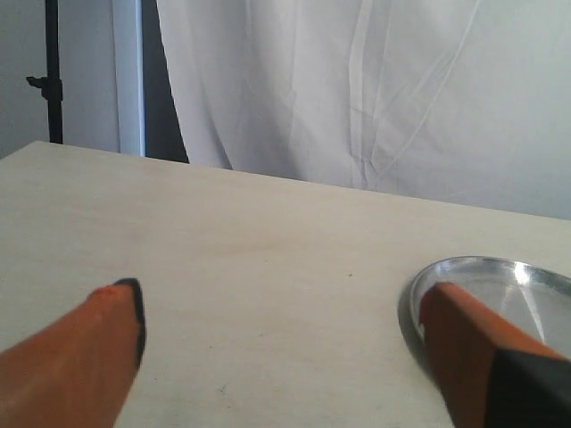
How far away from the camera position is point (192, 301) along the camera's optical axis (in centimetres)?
40.5

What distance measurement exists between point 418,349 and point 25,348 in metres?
0.368

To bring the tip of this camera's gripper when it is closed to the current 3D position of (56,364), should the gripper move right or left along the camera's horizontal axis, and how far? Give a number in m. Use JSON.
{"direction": "left", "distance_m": 0.041}

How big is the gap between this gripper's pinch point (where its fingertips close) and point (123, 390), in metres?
0.045

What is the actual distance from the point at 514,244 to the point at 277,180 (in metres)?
0.333

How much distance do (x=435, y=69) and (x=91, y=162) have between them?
0.538 meters

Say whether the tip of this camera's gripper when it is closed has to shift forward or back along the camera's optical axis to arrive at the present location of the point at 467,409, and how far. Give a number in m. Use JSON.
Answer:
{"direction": "back", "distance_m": 0.023}

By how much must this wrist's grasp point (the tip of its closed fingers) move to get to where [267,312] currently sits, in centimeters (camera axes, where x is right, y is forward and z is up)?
(-1.8, 28.5, -7.8)

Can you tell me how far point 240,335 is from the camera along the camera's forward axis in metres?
0.377

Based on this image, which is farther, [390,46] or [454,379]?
[390,46]

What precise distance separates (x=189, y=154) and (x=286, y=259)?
1.255ft

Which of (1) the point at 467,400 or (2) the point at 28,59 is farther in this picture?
(2) the point at 28,59

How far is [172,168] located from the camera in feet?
2.129

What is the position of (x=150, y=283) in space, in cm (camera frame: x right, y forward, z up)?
(-12.8, 41.9, -8.6)

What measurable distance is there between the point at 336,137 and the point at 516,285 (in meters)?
0.377

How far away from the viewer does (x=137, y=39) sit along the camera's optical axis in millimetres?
894

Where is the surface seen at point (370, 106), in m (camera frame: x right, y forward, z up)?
(0.143, 0.731, 0.145)

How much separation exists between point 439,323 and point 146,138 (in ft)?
3.178

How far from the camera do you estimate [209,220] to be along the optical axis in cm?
53.4

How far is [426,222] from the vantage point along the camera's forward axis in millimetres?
600

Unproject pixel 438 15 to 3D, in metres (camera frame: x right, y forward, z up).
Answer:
(0.229, 0.658, 0.265)

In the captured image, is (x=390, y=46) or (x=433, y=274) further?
(x=390, y=46)

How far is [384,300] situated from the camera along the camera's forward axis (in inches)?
17.48

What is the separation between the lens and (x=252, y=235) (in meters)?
0.516

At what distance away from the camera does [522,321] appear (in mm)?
432

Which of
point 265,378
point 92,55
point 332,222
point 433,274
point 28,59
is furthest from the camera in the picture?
point 92,55

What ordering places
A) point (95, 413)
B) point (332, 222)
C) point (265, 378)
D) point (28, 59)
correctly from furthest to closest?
point (28, 59)
point (332, 222)
point (265, 378)
point (95, 413)
